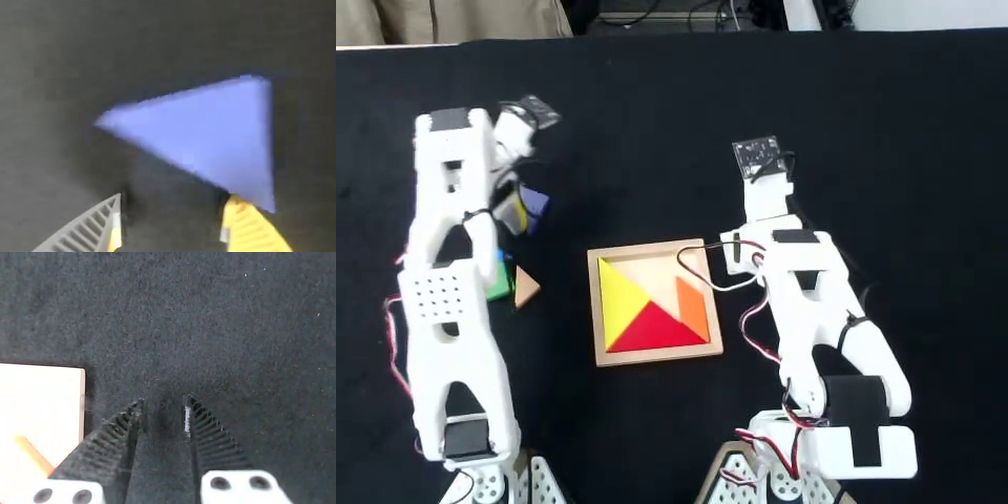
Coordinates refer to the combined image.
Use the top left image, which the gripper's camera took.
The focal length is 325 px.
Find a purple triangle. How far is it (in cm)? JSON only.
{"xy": [213, 134], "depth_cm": 9.9}
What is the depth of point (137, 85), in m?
0.092
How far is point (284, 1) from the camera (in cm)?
8.3
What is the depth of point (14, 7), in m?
0.083
